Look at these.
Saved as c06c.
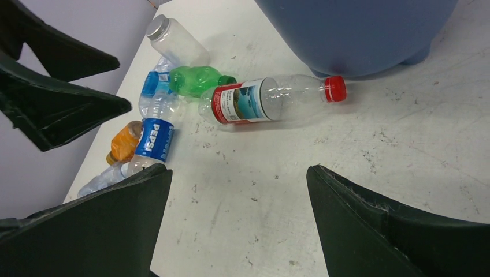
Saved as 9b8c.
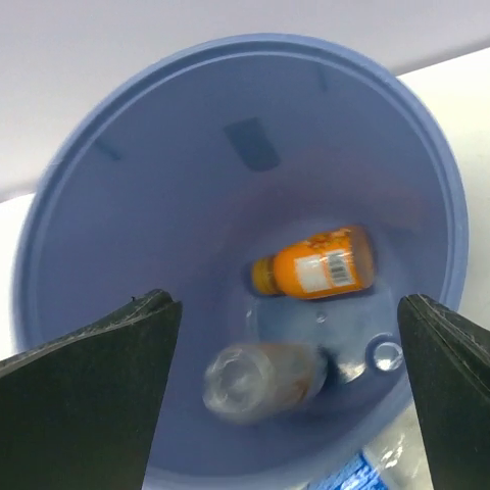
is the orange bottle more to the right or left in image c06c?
left
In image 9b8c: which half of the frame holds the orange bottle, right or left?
right
